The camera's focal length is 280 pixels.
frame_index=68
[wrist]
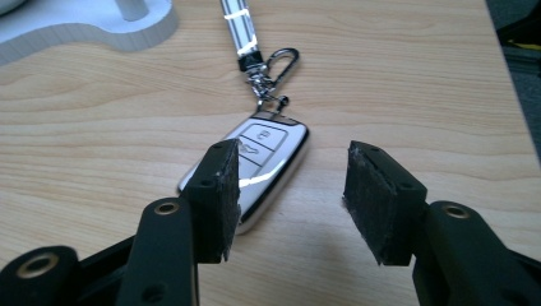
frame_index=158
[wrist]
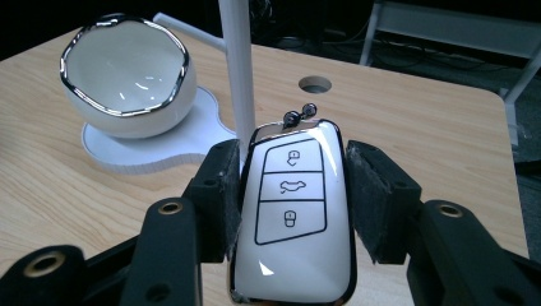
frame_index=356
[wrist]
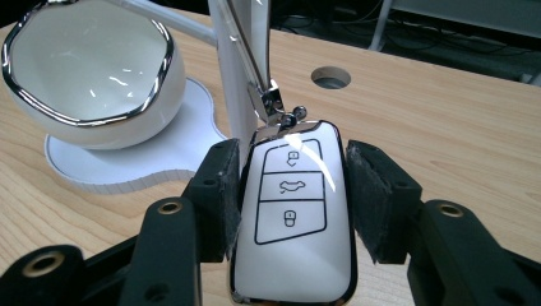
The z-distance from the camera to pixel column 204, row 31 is 0.135 metres.
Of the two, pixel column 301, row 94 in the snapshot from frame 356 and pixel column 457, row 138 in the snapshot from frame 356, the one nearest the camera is pixel column 457, row 138 in the snapshot from frame 356.
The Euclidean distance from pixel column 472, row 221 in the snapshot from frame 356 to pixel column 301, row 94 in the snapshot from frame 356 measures 0.277 metres.
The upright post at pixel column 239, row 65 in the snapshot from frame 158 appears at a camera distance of 0.211 metres.
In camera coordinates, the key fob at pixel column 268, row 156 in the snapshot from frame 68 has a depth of 0.134 metres.
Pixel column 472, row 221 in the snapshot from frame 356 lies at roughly 0.063 metres from the camera.
